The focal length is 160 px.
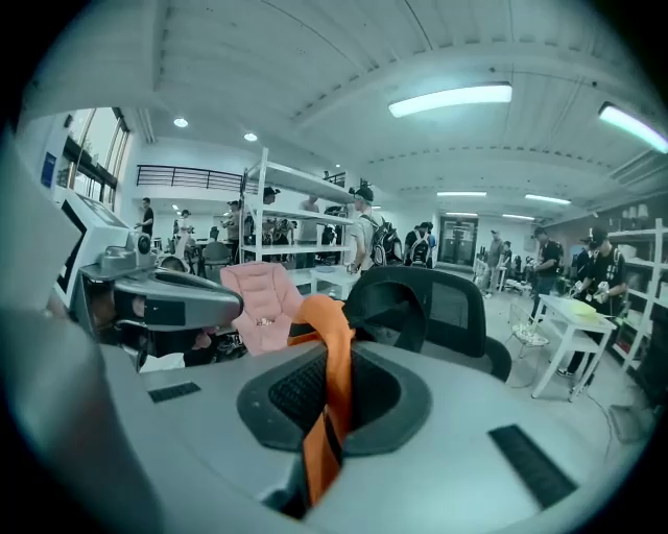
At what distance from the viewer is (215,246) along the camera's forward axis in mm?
2122

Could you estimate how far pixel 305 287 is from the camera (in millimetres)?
2007

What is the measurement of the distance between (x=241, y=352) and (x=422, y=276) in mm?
1772

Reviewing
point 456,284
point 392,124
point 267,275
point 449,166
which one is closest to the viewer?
point 456,284

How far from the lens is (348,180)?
3.065 metres

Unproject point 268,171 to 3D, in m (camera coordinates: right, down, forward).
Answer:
(-0.742, -0.969, 1.489)

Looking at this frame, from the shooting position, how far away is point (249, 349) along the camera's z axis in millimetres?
1026

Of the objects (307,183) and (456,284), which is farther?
(307,183)

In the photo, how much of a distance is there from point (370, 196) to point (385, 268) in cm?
137.2

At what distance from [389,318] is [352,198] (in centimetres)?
249.7

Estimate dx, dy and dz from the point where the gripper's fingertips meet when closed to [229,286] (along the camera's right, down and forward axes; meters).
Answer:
(-0.931, 0.168, 1.090)

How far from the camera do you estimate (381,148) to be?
2623 mm

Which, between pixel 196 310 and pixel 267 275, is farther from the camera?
pixel 267 275

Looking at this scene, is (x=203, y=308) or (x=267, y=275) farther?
(x=267, y=275)

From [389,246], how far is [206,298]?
1476 millimetres

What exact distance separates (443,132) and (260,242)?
302.9 cm

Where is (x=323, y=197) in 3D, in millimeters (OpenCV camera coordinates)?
(-250, -1117, 2650)

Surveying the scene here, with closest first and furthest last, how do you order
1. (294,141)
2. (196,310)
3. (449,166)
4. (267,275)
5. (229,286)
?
(196,310) < (229,286) < (267,275) < (294,141) < (449,166)

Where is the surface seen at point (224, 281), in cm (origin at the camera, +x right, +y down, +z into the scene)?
(-97.8, 17.7, 119.3)

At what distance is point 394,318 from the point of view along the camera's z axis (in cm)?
41.1

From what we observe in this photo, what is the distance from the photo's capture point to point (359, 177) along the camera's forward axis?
3.264m

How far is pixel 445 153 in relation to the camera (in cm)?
224.5

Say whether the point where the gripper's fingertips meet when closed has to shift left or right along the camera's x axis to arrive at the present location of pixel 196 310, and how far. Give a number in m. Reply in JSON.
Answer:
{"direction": "left", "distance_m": 0.098}

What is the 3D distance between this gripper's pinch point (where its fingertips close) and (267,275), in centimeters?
152.9

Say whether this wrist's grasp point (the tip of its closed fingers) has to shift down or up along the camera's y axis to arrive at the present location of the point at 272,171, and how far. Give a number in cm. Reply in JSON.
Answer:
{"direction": "up", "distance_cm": 102.2}

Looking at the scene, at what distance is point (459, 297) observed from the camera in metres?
0.296

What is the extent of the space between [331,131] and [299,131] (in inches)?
22.19
